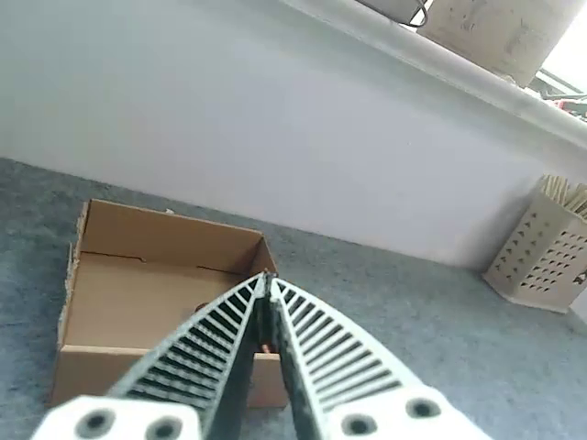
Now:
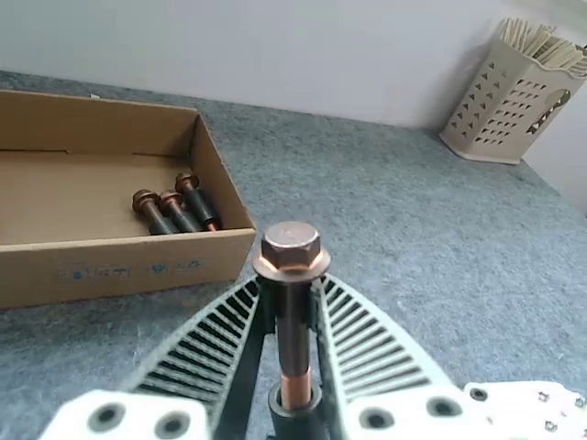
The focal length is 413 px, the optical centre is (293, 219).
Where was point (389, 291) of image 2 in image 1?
out of view
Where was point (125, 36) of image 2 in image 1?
[205, 165]
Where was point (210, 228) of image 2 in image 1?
[264, 349]
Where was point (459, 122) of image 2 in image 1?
[502, 265]
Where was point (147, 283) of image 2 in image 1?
hidden
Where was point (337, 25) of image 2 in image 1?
[389, 169]
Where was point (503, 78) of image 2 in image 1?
[546, 228]
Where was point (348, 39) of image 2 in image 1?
[398, 182]
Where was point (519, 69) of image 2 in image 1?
[562, 221]
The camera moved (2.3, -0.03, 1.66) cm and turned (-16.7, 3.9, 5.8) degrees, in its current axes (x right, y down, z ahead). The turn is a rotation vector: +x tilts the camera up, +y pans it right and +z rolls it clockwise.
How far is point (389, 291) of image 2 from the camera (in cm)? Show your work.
In image 1: out of view, so can't triangulate
Estimated depth ≈ 34.8 cm
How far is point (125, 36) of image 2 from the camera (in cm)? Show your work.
In image 1: (205, 165)
Lens distortion: small
Without the rotation = (205, 165) rotated by (16.7, -3.9, -5.8) degrees = (154, 44)
Shift in x = 154 − 125 = 29 px
Pixels from centre = 154 − 293 = -139 px
Depth = (focal length × move right − pixels from centre × move ahead) ÷ shift = (413 × 2.3 − (-139) × 1.66) ÷ 29 = (949.9 − (-230.74)) ÷ 29 = 1180.64 ÷ 29 = 40.7 cm
